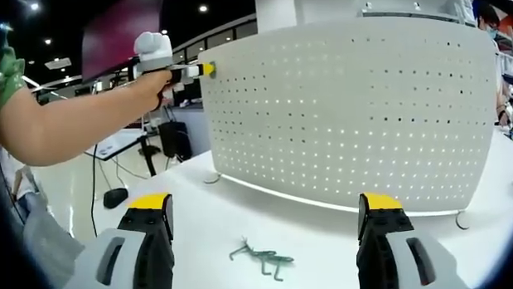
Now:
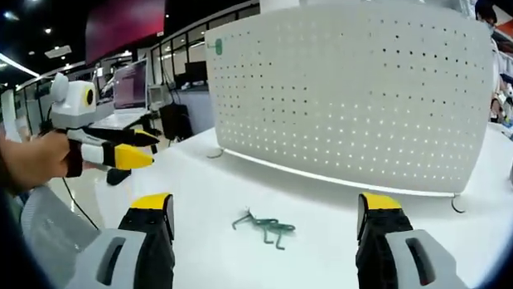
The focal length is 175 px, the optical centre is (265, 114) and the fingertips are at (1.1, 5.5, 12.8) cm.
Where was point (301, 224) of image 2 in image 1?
[300, 256]
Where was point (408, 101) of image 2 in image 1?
[409, 124]
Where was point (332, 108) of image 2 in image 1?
[331, 134]
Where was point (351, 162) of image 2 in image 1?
[352, 188]
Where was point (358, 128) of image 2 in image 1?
[359, 155]
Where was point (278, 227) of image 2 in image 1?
[277, 259]
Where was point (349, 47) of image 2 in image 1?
[347, 69]
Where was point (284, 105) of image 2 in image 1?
[281, 132]
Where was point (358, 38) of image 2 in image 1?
[356, 58]
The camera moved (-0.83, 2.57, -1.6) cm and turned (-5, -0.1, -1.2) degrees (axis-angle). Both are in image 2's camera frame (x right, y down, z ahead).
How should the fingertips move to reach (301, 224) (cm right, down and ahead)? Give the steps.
Same point in image 1: (300, 256)
Lens distortion: too large to triangulate
Depth ≈ 25.2 cm
Right of the camera ≈ 6.1 cm
Down from the camera ≈ 18.7 cm
Offset = (right, down, depth) - fingertips = (6.1, 18.7, 25.2) - (1.1, 5.5, 12.8) = (5.0, 13.2, 12.4) cm
Would the fingertips close on that exact spot? no
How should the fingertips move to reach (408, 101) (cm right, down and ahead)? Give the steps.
Same point in image 1: (409, 124)
Lens distortion: too large to triangulate
Depth ≈ 22.9 cm
Right of the camera ≈ 24.6 cm
Down from the camera ≈ -2.3 cm
Offset = (right, down, depth) - fingertips = (24.6, -2.3, 22.9) - (1.1, 5.5, 12.8) = (23.5, -7.8, 10.1) cm
Would the fingertips close on that exact spot? no
